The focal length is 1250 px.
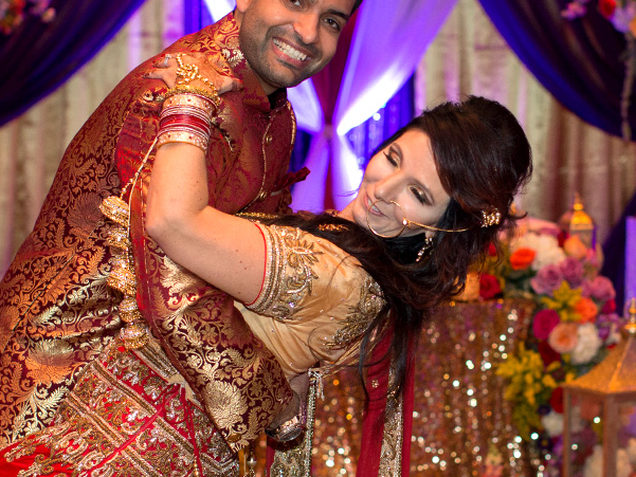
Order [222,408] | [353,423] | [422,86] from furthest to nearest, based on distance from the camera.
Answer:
[422,86] > [353,423] > [222,408]

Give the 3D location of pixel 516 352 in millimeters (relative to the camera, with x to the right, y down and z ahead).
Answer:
(714, 410, 4454)

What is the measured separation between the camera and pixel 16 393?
2.07m

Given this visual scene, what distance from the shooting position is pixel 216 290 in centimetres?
195

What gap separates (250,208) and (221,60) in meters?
0.26

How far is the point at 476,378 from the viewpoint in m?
4.41

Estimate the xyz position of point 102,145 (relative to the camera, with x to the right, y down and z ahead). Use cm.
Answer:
(-36, -16, 211)

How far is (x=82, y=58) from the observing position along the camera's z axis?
6.46 m

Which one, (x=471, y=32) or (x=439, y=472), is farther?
(x=471, y=32)

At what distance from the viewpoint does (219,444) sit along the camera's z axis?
2.07 meters

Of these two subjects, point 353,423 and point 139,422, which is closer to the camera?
point 139,422

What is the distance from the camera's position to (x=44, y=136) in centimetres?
667

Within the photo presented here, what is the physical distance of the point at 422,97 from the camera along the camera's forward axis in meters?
6.79

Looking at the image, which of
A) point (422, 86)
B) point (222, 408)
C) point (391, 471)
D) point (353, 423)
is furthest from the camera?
point (422, 86)

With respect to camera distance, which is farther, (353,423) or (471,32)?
(471,32)

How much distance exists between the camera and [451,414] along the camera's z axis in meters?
4.41

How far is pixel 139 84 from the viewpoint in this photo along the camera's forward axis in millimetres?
2100

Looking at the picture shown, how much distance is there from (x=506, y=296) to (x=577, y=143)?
2.54 m

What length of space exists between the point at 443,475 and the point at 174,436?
2.53 m

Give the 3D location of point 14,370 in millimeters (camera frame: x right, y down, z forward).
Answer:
(-508, 221, 2086)

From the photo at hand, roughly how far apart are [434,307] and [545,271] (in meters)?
2.32

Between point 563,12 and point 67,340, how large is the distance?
444 centimetres

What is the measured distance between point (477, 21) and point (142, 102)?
499cm
